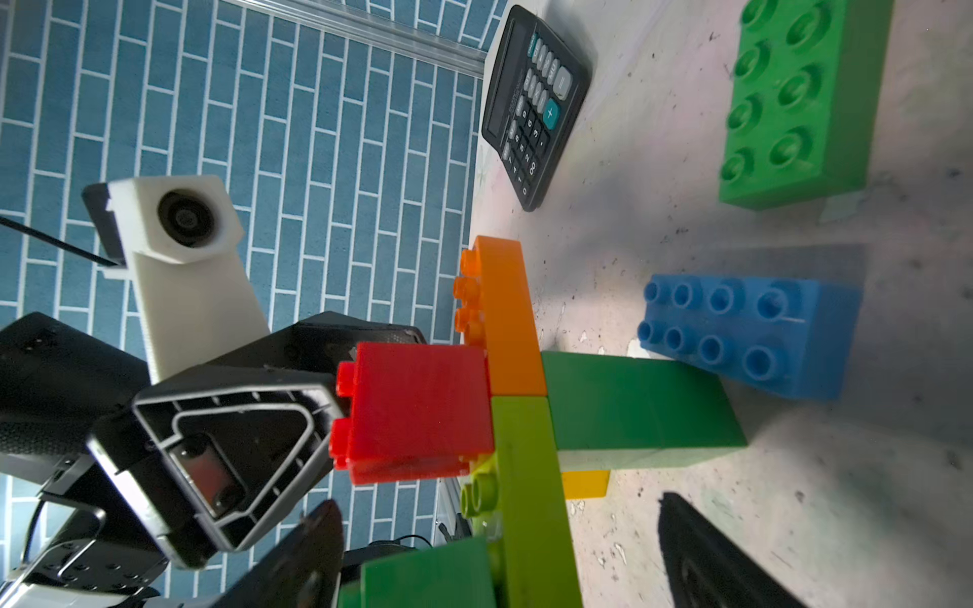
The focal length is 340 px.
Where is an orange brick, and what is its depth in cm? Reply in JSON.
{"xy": [494, 317], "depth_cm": 12.1}
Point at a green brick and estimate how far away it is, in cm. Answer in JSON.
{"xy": [812, 47], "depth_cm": 9.8}
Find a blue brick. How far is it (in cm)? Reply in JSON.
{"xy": [768, 332], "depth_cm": 10.3}
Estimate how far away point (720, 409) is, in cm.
12.7
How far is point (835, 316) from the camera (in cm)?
9.5
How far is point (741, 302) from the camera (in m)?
0.110
